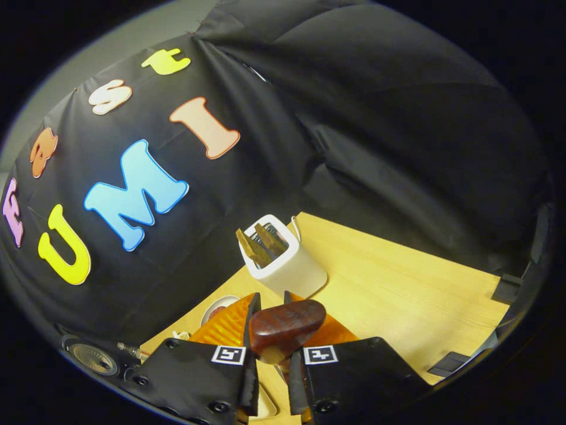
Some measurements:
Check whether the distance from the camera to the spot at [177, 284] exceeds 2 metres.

no

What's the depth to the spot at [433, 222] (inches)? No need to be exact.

25 inches

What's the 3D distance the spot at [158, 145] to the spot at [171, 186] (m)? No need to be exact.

0.20 metres

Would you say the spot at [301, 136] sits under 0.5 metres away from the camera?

no

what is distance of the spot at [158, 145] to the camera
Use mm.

560 millimetres

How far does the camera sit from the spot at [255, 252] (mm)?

352 millimetres

